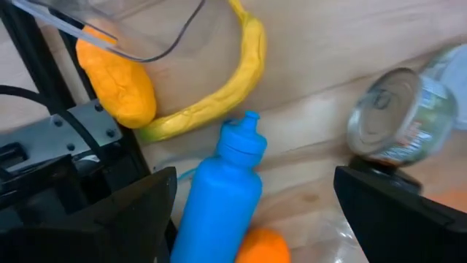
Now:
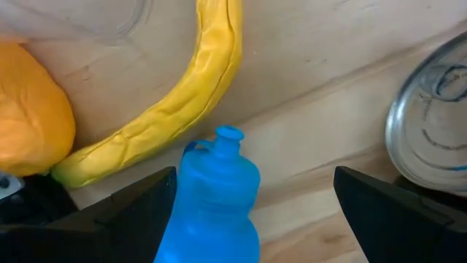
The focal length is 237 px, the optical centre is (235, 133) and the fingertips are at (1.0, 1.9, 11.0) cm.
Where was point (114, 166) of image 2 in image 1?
[181, 129]
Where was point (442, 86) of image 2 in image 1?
[378, 100]
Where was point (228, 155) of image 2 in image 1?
[249, 128]
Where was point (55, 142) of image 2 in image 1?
[149, 111]
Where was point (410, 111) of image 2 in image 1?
[362, 115]
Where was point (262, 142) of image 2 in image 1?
[271, 125]
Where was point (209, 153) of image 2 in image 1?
[238, 125]
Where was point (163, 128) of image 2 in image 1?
[214, 108]
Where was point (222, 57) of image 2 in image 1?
[253, 72]
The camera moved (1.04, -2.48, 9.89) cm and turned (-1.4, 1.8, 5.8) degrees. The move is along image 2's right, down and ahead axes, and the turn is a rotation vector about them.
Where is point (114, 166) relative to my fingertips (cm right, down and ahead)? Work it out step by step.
Match in image 1: (181, 129)
Lens distortion: small
With the camera's turn undone = (181, 129) rotated by (1.4, -1.8, -5.8) degrees = (173, 129)
Disparity in x = 173 - 114 = 59 px
Pixels from centre = 173 - 235 = -62 px
Depth = (focal length * move right - pixels from centre * move ahead) / disparity = (237 * 1.04 - (-62) * 9.89) / 59 = (246.48 - (-613.18)) / 59 = 859.66 / 59 = 14.6 cm
Right of the camera = (x - centre x) * depth / focal length = (114 - 235) * 14.6 / 237 = -7.5 cm
Down from the camera = (y - centre y) * depth / focal length = (166 - 133) * 14.6 / 237 = 2.0 cm
Offset = (right, down, depth) - fingertips = (-7.5, 2.0, 14.6) - (1.0, 1.9, 11.0) = (-8.5, 0.1, 3.6) cm
Between the fingers? no
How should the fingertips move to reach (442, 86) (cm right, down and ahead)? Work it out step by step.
Match in image 1: (378, 100)
Lens distortion: small
With the camera's turn undone = (378, 100) rotated by (1.4, -1.8, -5.8) degrees = (364, 81)
Disparity in x = 364 - 442 = -78 px
Pixels from centre = 364 - 235 = 129 px
Depth = (focal length * move right - pixels from centre * move ahead) / disparity = (237 * 1.04 - 129 * 9.89) / (-78) = (246.48 - 1275.81) / (-78) = -1029.33 / (-78) = 13.2 cm
Right of the camera ≈ 11.7 cm
Down from the camera ≈ -2.7 cm
Offset = (right, down, depth) - fingertips = (11.7, -2.7, 13.2) - (1.0, 1.9, 11.0) = (10.7, -4.6, 2.2) cm
Between the fingers? no
